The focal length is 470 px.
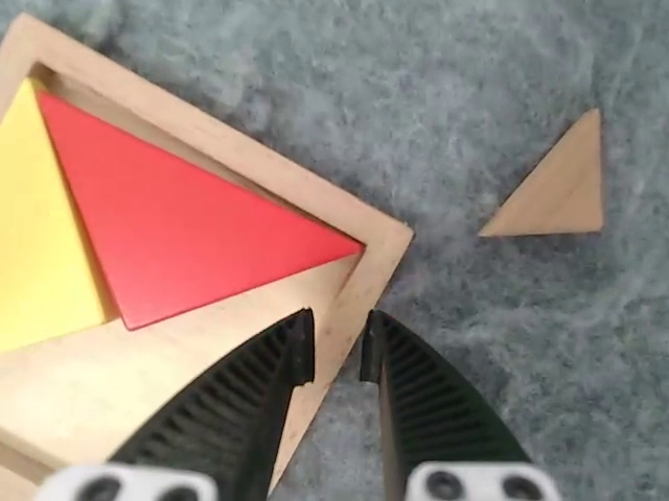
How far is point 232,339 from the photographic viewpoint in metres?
0.139

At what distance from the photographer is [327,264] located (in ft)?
0.454

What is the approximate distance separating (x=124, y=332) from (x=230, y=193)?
0.052 meters

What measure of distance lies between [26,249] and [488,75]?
0.454ft

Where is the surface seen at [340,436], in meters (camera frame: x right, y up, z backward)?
(0.003, -0.058, -0.142)

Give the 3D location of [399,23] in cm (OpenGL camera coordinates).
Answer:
(2.0, 6.4, -13.8)

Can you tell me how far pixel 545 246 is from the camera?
14.2 cm

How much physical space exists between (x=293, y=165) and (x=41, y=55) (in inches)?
2.92

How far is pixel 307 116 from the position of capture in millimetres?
139

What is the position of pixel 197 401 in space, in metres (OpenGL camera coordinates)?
(-0.025, -0.030, -0.091)

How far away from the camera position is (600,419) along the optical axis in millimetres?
143

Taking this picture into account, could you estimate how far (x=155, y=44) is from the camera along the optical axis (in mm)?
137

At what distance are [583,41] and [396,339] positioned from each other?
0.104 metres

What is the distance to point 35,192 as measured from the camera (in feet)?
0.423

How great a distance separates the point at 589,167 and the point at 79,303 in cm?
14.6

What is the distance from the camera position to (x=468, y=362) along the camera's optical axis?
5.59 inches

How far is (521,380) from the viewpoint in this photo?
14.2 centimetres

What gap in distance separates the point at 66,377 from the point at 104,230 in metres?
0.046
